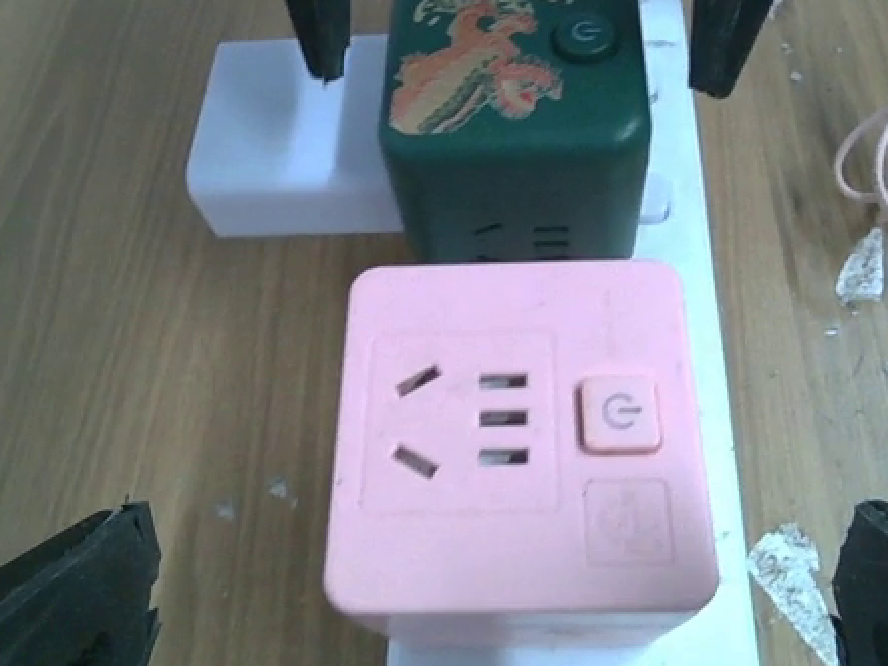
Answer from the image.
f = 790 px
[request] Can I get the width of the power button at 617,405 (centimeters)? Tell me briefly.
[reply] Just about 1.2 cm.
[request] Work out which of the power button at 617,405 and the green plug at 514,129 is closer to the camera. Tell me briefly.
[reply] The power button.
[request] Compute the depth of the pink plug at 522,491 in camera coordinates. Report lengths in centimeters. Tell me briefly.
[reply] Depth: 12.2 cm.
